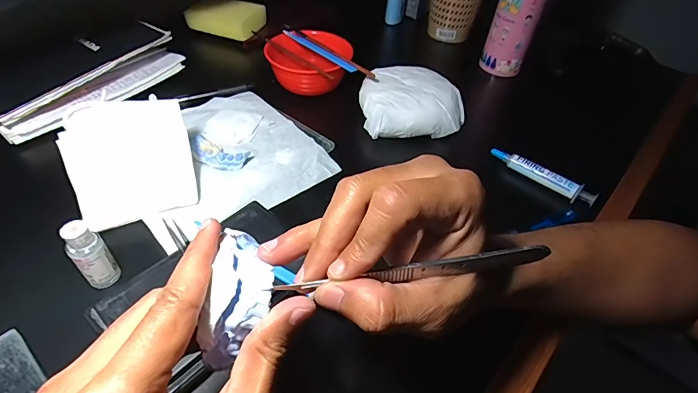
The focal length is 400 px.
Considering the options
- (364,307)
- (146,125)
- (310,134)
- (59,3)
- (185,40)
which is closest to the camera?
(364,307)

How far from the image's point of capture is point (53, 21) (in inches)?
19.81

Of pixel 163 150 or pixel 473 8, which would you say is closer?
pixel 163 150

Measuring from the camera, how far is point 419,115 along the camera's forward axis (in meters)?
0.448

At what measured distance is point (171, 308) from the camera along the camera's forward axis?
0.159m

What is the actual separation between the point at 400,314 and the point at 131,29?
0.547 metres

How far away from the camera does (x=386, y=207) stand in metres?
0.170

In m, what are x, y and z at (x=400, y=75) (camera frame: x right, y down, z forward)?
(0.063, -0.149, 0.487)

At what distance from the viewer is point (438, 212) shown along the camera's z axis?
0.179 meters

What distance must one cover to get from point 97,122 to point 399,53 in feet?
1.824

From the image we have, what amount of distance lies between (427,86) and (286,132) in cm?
17.7

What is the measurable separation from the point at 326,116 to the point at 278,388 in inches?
13.81

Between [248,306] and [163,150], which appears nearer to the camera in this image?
[248,306]

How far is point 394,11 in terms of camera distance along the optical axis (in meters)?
0.669

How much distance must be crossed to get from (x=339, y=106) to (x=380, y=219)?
1.190 ft

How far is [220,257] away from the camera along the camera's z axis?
18.5 cm

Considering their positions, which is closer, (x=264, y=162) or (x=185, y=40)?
(x=264, y=162)

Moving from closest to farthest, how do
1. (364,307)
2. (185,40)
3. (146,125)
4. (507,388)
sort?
(364,307)
(507,388)
(146,125)
(185,40)

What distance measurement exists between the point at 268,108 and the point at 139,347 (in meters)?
0.367

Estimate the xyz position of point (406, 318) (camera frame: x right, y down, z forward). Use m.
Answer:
(0.026, 0.055, 0.178)

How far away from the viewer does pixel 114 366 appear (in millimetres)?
143

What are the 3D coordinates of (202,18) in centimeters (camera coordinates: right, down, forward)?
(-21.9, -26.6, 59.2)

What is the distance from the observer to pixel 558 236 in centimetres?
27.7
